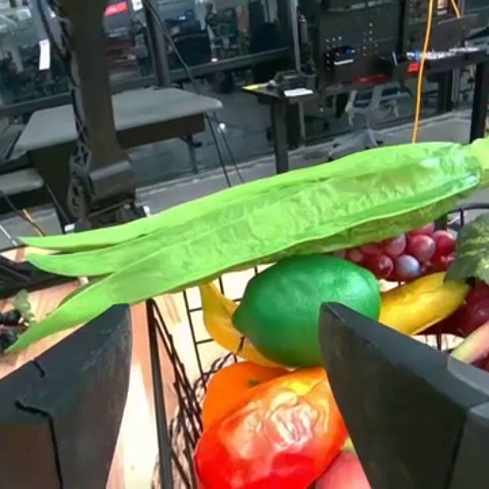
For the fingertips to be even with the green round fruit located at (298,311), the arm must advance 11.4 cm.
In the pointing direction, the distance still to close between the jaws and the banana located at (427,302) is 14.6 cm.
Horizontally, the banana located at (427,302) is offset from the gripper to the right.
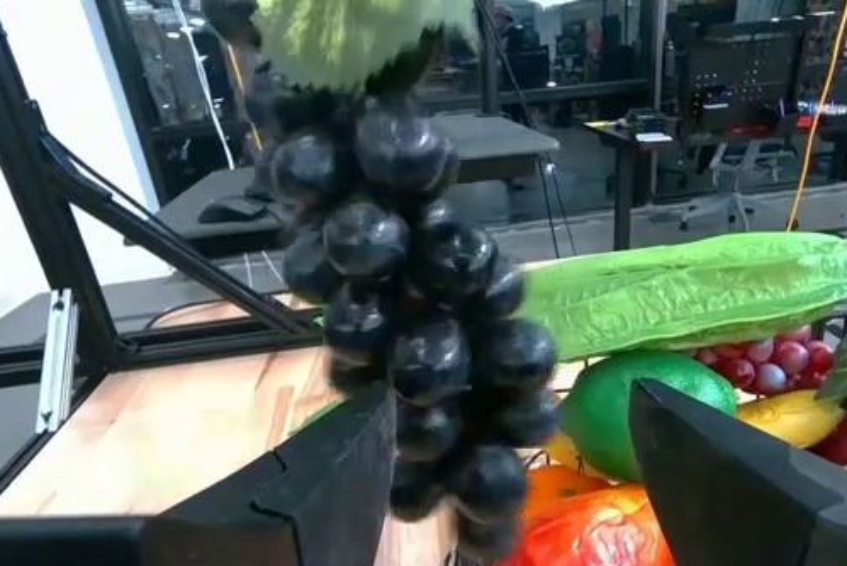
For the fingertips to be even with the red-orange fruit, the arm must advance 7.5 cm.
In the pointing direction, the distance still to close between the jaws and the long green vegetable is 14.9 cm.
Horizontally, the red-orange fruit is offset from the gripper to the right.
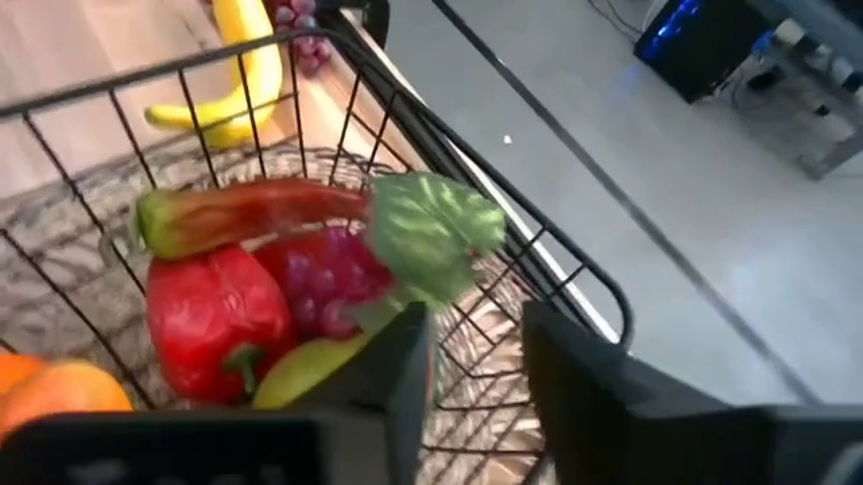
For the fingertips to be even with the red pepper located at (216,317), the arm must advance 7.5 cm.
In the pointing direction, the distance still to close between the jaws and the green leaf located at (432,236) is 3.4 cm.
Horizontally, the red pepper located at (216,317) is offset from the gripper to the left.
